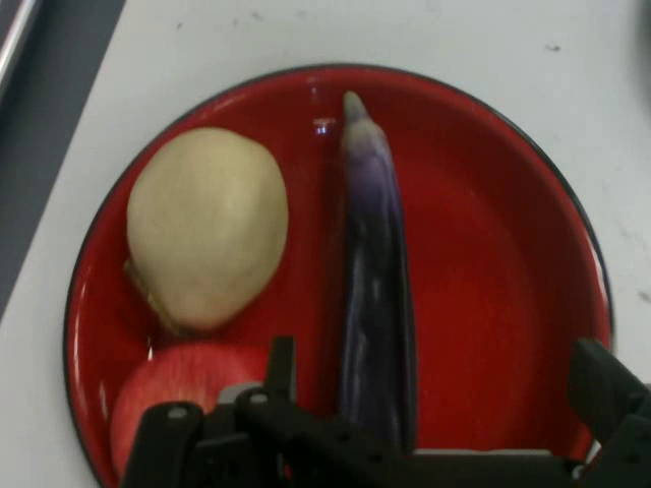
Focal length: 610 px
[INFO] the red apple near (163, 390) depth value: 256 millimeters
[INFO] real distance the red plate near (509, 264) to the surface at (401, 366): 76 millimeters
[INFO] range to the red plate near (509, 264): 301 millimeters
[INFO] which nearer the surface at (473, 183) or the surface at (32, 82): The surface at (473, 183)
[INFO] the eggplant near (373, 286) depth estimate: 279 millimeters
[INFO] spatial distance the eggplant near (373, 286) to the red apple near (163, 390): 101 millimeters
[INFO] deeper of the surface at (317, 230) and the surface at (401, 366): The surface at (317, 230)
